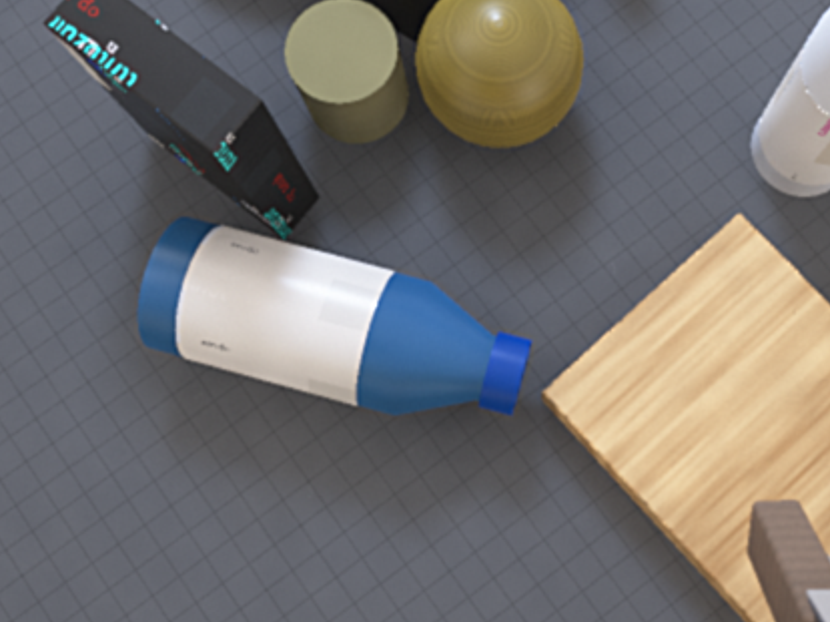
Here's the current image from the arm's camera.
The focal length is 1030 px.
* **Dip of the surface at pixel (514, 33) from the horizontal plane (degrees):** 11°
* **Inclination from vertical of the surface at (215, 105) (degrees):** 90°
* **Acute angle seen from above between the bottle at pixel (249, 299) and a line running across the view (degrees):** 16°
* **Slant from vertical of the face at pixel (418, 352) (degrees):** 62°
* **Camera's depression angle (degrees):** 77°
